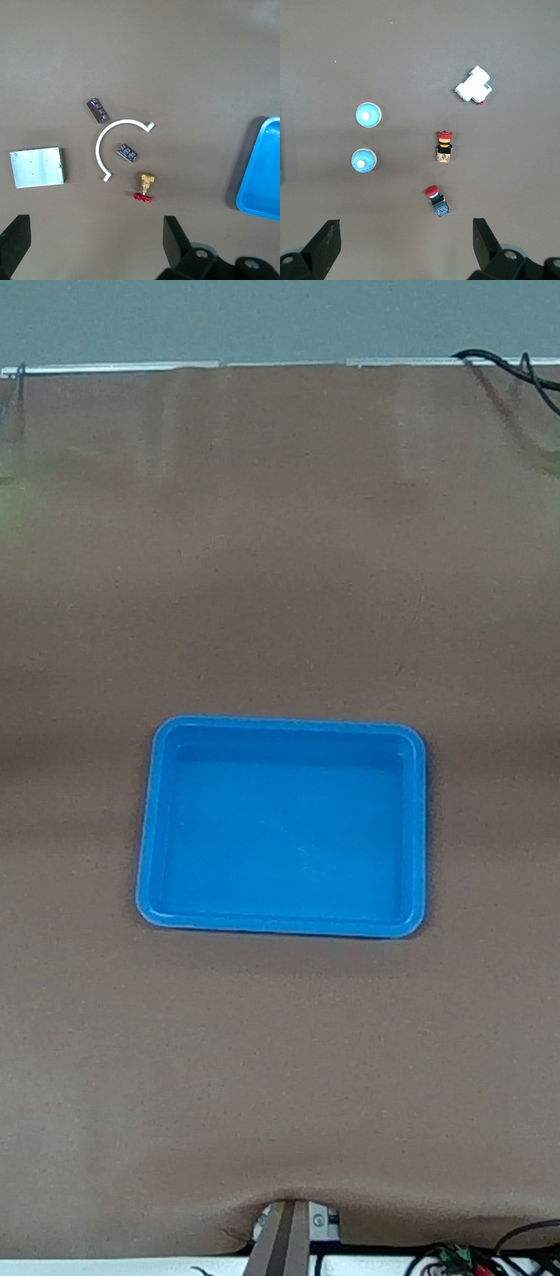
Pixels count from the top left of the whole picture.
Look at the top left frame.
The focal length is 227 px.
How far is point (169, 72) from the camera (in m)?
0.578
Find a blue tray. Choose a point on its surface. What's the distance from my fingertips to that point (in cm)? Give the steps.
Where the fingertips would meet: pixel (96, 227), depth ≈ 16.4 cm
Blue tray: pixel (266, 175), depth ≈ 61.0 cm
Forward = object depth - fingertip depth = 61.0 - 16.4 = 44.6 cm
Right of the fingertips ≈ 43.5 cm
Down from the fingertips ≈ 2.7 cm
Straight-line distance = sqrt(forward^2 + right^2 + down^2) = sqrt(44.6^2 + 43.5^2 + 2.7^2) = 62.4 cm
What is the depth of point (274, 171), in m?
0.608
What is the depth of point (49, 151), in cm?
57.9
